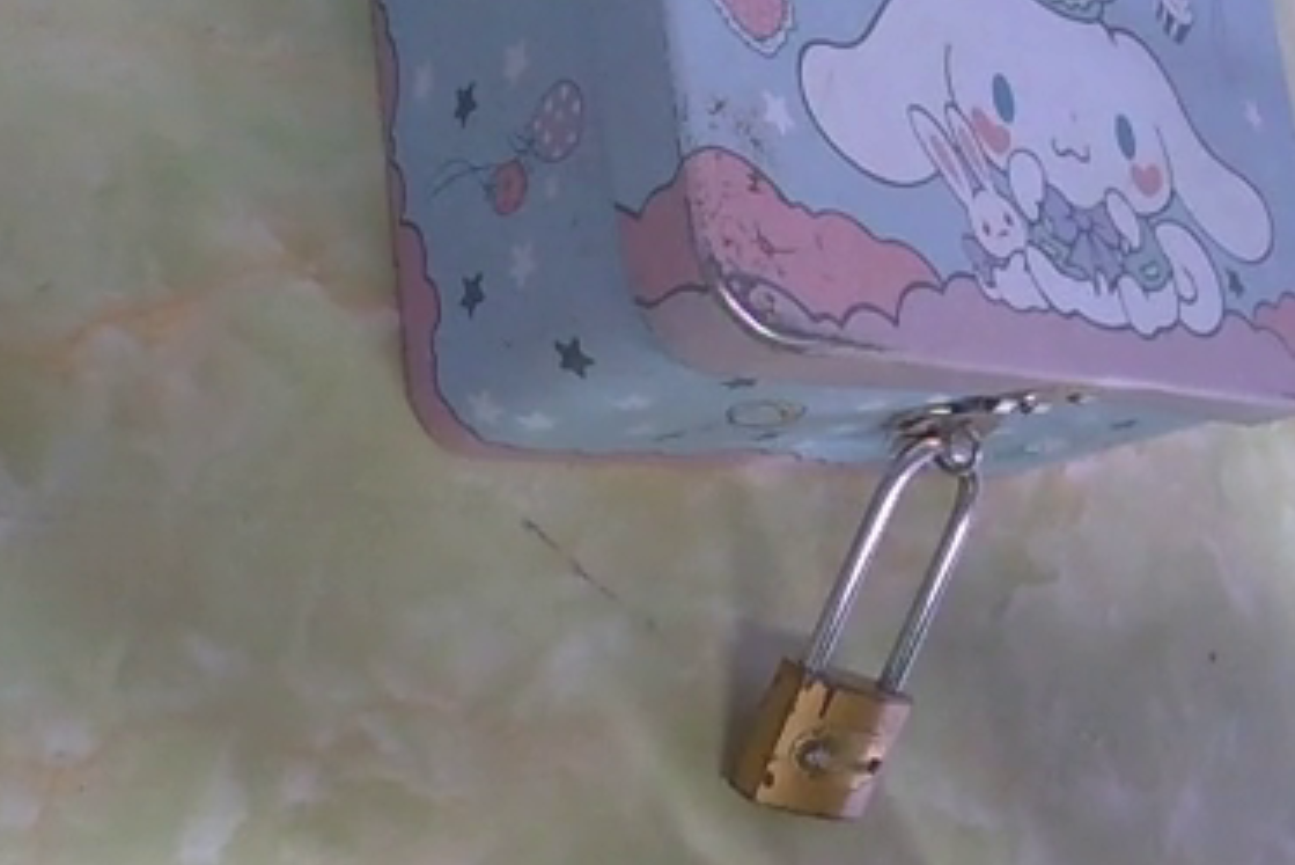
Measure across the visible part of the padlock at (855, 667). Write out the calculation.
Physical span ~ 7.5 cm
Edges: (785, 808), (974, 428)
Apparent span = sqrt((974 - 785)**2 + (808 - 428)**2) = 424 px
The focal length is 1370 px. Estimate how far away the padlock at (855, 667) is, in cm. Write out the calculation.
Distance from the camera = focal length * physical span / apparent span = 1370 * 7.5 / 424 = 24.2 cm
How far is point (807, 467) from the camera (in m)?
0.28
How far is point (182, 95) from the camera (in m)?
0.21
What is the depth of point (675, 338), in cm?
17.9
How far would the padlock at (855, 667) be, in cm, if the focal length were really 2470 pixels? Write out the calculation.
Distance from the camera = focal length * physical span / apparent span = 2470 * 7.5 / 424 = 43.7 cm
